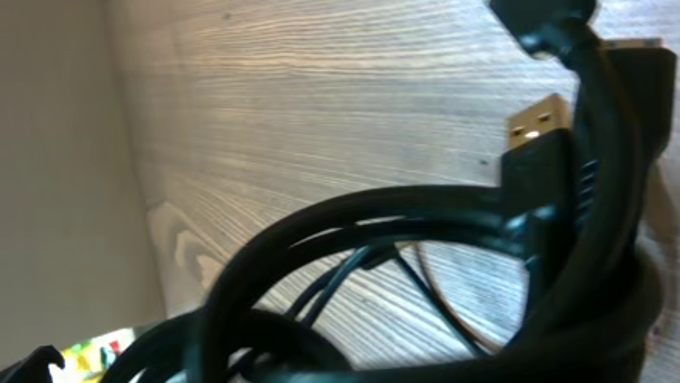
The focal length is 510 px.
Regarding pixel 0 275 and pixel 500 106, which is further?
pixel 0 275

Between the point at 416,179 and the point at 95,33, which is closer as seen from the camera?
the point at 416,179

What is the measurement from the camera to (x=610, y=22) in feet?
0.613

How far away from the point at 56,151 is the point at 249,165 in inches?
15.65

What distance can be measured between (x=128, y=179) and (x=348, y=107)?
0.543 metres

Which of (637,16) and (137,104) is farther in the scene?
(137,104)

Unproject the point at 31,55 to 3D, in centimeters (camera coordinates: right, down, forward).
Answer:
(-40.9, -18.2, 63.0)

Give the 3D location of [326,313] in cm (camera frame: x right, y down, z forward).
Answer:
(-1.1, 9.6, 39.5)

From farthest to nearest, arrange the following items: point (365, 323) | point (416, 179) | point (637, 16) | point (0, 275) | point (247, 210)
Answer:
point (0, 275)
point (247, 210)
point (365, 323)
point (416, 179)
point (637, 16)

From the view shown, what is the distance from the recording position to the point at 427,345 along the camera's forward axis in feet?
1.010

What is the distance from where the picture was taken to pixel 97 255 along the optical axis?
735mm

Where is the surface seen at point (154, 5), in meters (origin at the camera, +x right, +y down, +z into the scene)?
(-0.200, -0.200, 0.526)

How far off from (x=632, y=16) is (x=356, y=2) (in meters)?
0.145

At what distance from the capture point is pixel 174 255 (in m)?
0.695

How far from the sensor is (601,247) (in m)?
0.093

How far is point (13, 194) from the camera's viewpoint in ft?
2.127

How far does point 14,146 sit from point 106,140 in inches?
4.76

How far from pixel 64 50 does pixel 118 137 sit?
13.9 cm

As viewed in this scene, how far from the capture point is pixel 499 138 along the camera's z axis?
0.768ft

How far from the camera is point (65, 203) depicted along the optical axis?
693 millimetres

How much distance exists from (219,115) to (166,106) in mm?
146

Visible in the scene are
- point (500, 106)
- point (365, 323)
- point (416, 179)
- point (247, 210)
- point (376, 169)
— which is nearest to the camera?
point (500, 106)

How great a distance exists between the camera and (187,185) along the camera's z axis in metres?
0.579
